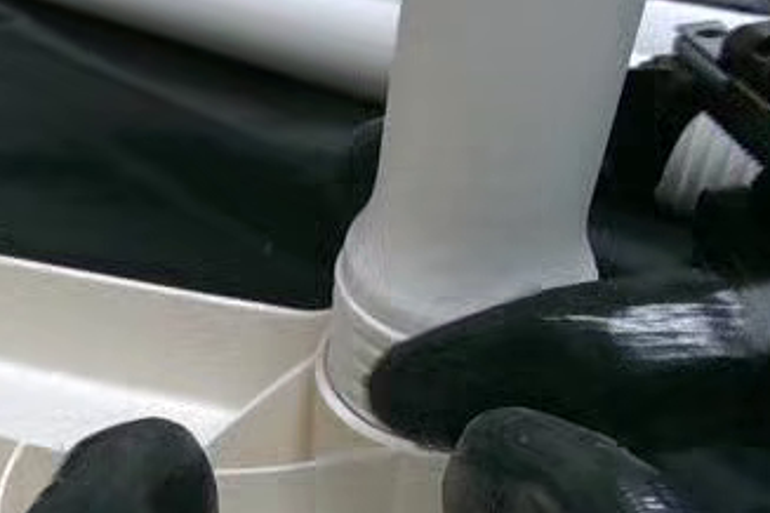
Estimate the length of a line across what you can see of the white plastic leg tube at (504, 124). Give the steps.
True size ≈ 3.5 cm
Edges: (389, 100), (603, 145)
Apparent size = √((603 − 389)² + (145 − 100)²) = 219 px
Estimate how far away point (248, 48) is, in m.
0.371
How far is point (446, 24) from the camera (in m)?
0.141
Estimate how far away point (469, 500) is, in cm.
9.2
